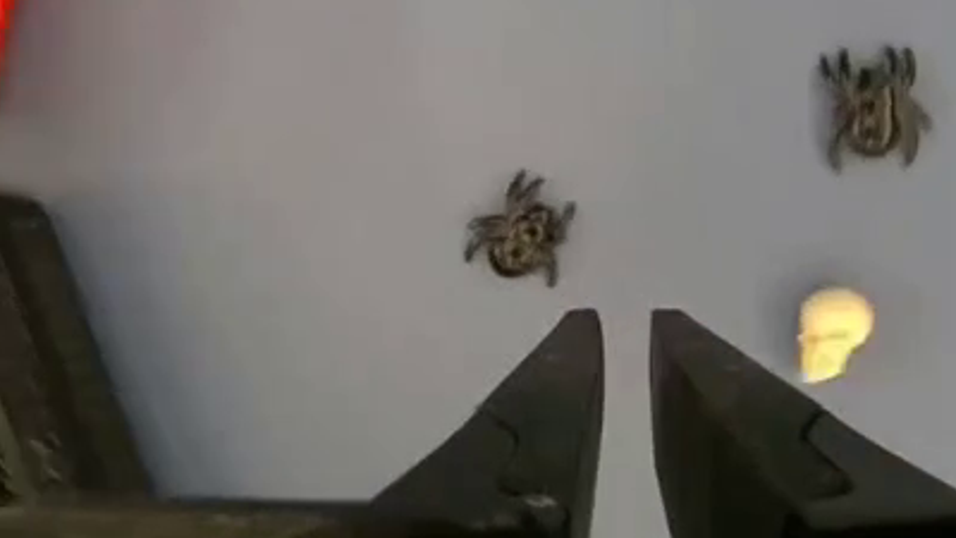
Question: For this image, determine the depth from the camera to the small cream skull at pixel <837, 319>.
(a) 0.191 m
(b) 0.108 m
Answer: (a) 0.191 m

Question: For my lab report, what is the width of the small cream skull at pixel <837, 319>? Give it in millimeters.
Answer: 17 mm

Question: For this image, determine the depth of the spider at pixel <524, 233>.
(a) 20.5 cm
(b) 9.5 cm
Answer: (a) 20.5 cm

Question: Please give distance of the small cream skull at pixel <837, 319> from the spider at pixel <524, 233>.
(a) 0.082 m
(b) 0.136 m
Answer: (a) 0.082 m

